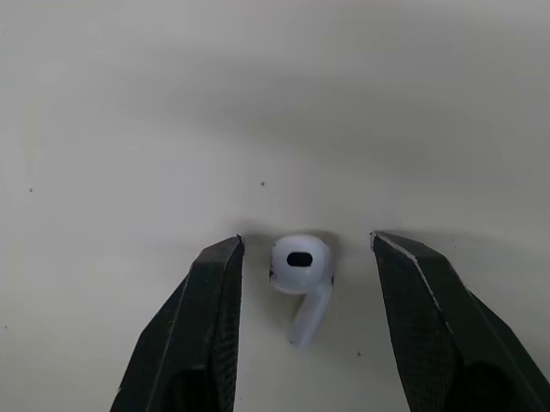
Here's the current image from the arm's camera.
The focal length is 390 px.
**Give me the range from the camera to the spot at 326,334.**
10.3 centimeters

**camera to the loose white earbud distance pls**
10.0 centimeters

